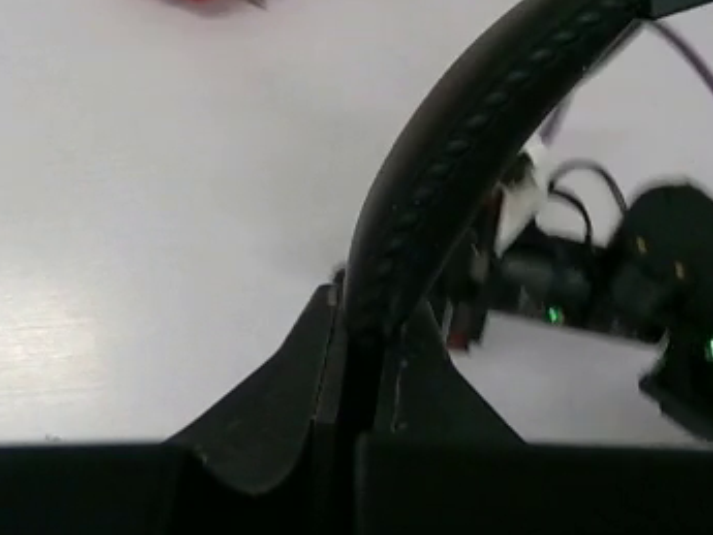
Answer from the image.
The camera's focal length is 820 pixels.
Q: What's the range from the camera to pixel x=608, y=379?
A: 64.8 cm.
Q: Does the gap between the lens and pixel x=389, y=232 exceed 6.6 cm? Reply YES or NO.
A: YES.
Q: Identify whichever of pixel x=215, y=325 and pixel x=538, y=244 lies farther from the camera.
A: Pixel x=215, y=325.
Q: Guess how far pixel x=691, y=34 is from the lens.
A: 73.5 cm.
